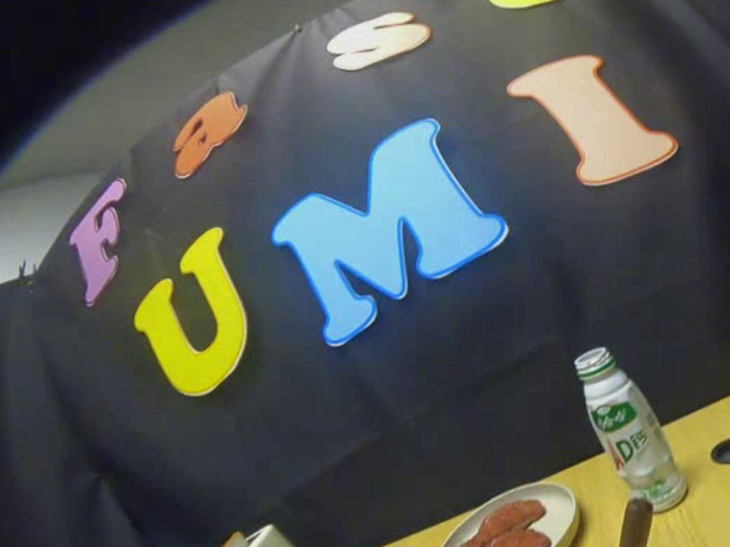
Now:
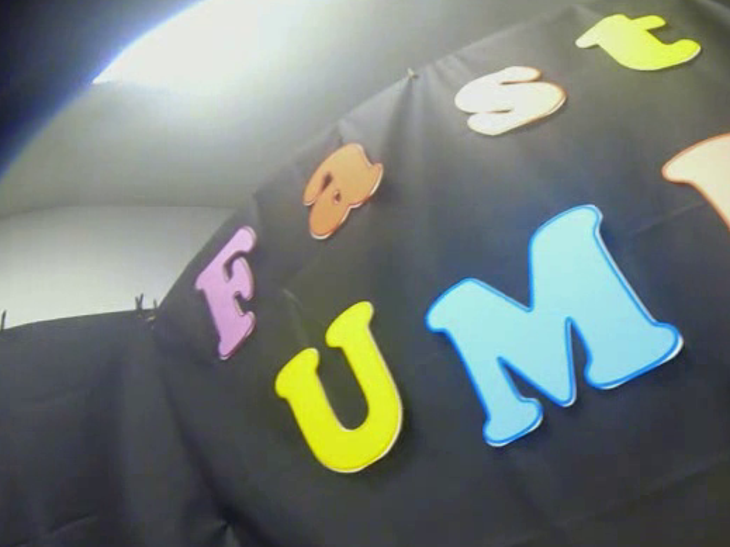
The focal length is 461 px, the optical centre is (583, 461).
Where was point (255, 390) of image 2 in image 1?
[116, 329]
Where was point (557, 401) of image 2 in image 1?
[391, 295]
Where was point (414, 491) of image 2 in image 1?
[263, 405]
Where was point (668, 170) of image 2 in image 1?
[513, 87]
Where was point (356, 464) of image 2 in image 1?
[207, 385]
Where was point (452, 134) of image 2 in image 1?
[317, 73]
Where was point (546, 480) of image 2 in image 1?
[384, 376]
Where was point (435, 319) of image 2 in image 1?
[279, 234]
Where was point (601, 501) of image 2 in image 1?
[435, 394]
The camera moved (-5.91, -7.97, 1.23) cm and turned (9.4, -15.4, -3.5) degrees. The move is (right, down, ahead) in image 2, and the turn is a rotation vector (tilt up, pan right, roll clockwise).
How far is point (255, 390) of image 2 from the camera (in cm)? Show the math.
Match in image 1: (116, 329)
Lens distortion: too large to triangulate
Depth ≈ 81.3 cm
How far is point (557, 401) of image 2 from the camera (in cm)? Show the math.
Match in image 1: (391, 295)
Lens distortion: too large to triangulate
Depth ≈ 68.1 cm
